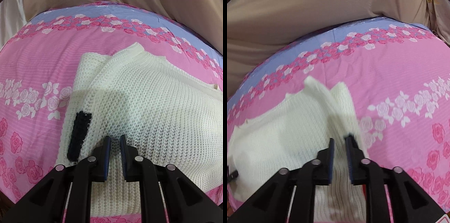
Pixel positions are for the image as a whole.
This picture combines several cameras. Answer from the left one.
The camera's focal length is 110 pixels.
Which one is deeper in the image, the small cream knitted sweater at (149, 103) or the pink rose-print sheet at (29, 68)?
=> pink rose-print sheet
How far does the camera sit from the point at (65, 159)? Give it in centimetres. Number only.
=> 10.6
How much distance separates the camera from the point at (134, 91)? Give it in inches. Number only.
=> 4.9
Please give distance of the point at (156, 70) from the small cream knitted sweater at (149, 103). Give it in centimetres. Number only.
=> 6.9
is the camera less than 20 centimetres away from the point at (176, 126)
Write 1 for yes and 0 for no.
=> 1
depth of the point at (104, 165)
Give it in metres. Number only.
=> 0.073
